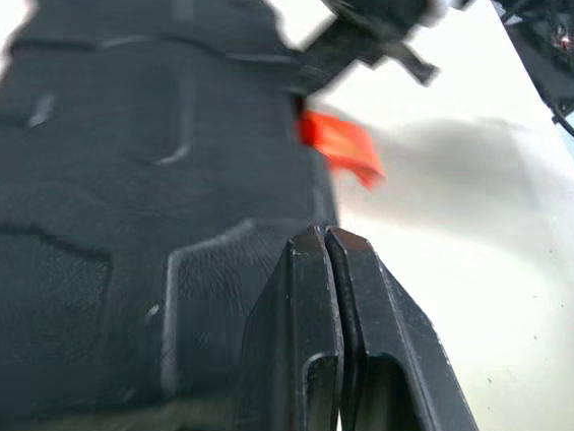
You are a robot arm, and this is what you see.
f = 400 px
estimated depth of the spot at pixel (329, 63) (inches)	8
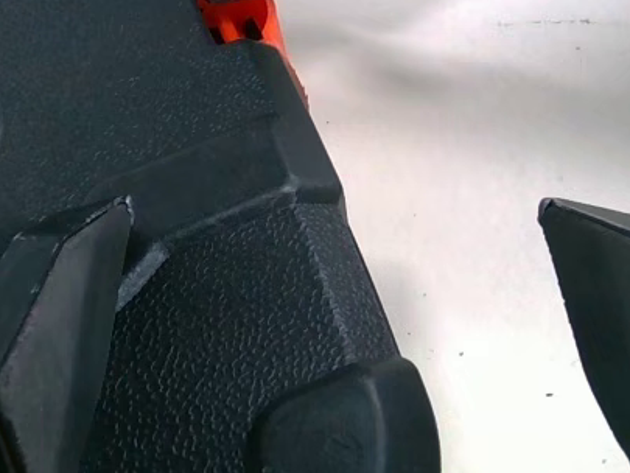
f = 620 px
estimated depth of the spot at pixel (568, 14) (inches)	8
